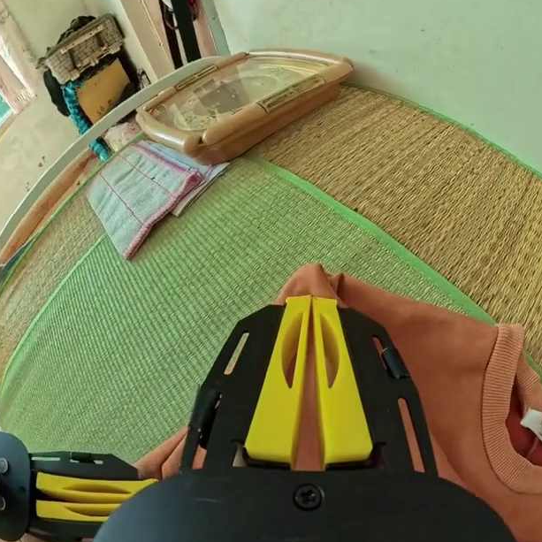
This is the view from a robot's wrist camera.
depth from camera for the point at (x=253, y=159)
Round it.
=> About 36 centimeters.
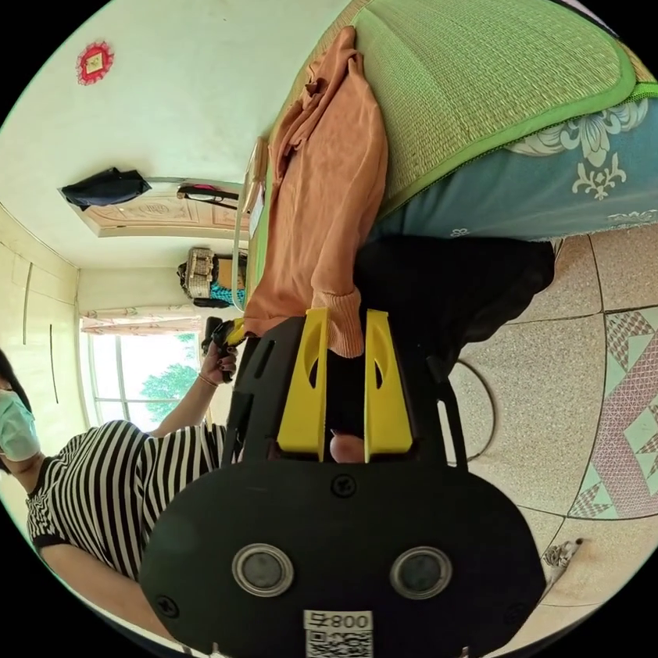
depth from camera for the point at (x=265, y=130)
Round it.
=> About 87 centimeters.
